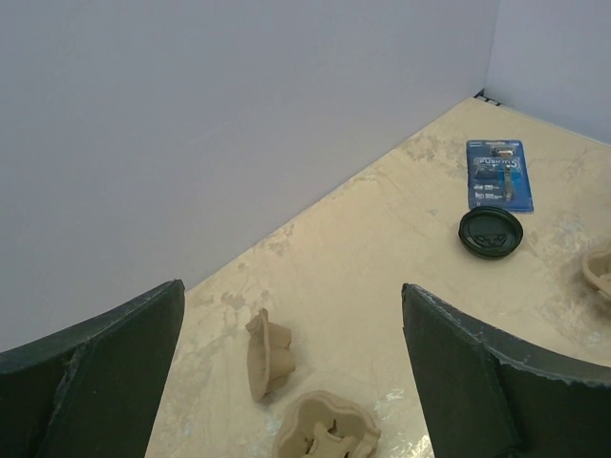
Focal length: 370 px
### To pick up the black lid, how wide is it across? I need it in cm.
8.8

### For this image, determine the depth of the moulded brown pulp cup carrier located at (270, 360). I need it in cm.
46.1

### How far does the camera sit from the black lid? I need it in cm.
58.7

